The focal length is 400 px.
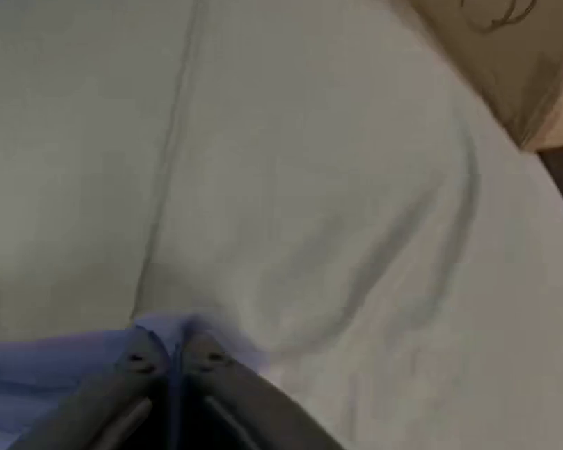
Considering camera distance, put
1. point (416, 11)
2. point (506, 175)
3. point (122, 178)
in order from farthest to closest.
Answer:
point (416, 11) > point (506, 175) > point (122, 178)

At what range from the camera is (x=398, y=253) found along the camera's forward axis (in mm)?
330

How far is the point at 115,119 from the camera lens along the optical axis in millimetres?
378

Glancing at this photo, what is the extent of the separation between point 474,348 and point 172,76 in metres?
0.406

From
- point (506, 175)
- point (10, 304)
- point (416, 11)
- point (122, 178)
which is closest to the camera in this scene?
point (10, 304)

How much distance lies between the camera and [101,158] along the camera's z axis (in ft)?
1.160

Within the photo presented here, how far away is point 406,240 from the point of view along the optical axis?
337mm

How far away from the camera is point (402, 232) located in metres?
0.340

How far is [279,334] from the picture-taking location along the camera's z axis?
293 mm

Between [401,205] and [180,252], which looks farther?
[401,205]

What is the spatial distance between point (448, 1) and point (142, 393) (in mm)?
563

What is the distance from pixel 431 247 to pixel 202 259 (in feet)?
0.642

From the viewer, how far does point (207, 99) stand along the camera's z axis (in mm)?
398

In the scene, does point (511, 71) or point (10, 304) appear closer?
point (10, 304)

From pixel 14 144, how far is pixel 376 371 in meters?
0.419

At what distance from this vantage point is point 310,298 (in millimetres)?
307

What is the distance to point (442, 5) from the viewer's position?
1.543ft

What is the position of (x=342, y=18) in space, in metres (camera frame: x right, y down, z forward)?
(0.095, -0.271, 0.488)

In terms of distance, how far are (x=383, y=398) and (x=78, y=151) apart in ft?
1.169

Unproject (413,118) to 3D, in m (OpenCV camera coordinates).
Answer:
(0.146, -0.107, 0.406)

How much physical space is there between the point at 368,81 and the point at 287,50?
0.103m

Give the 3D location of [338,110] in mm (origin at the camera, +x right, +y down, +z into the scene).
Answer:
(63, -116, 402)

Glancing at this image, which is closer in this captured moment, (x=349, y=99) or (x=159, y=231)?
(x=159, y=231)
